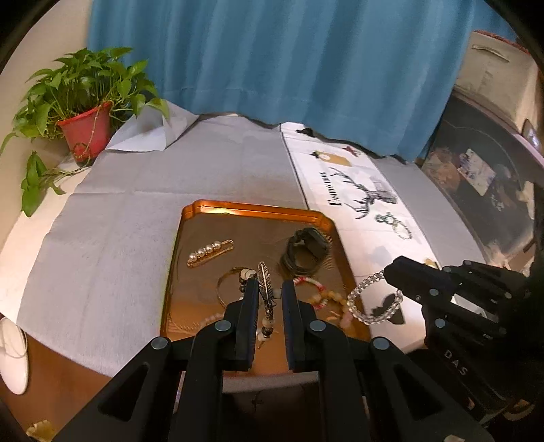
Camera's view: is leftward or rightward the way to push the pearl hair clip so it ends up touching the dark watch? rightward
Would it be wrong to deny that the pearl hair clip is to the right of the dark watch, from the camera's perspective? no
